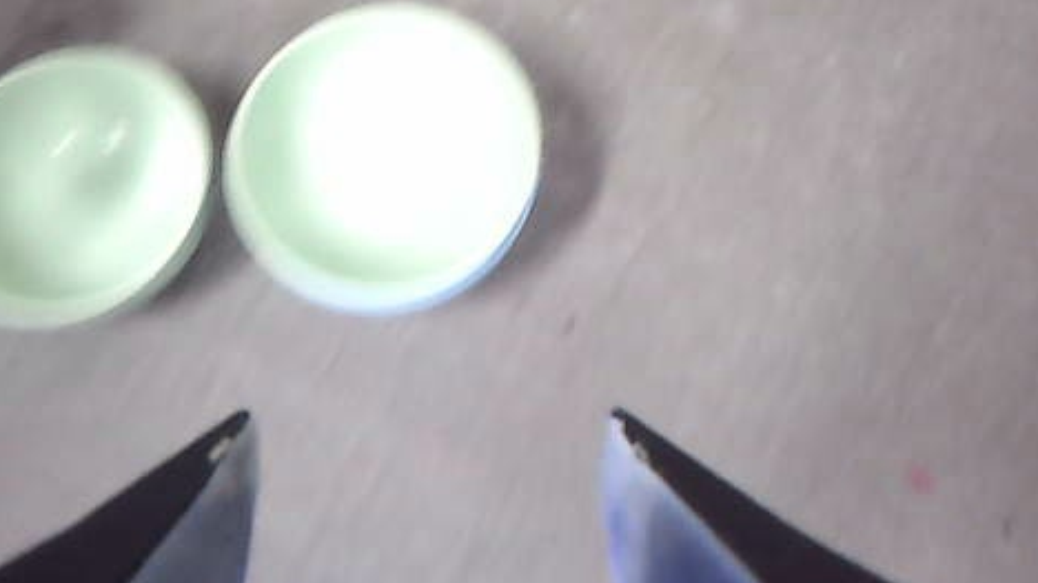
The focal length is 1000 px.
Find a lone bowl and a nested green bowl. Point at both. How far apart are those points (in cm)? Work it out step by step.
Lone bowl: at (63, 185), depth ≈ 51.8 cm
Nested green bowl: at (382, 154), depth ≈ 50.1 cm
Gap in the image plane ≈ 16.6 cm
Depth gap = 51.8 - 50.1 = 1.7 cm
Straight-line distance = sqrt(gap in the image plane^2 + depth gap^2) = sqrt(16.6^2 + 1.7^2) = 16.7 cm
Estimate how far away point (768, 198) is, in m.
0.469
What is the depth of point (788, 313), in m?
0.449
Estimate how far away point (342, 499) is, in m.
0.449
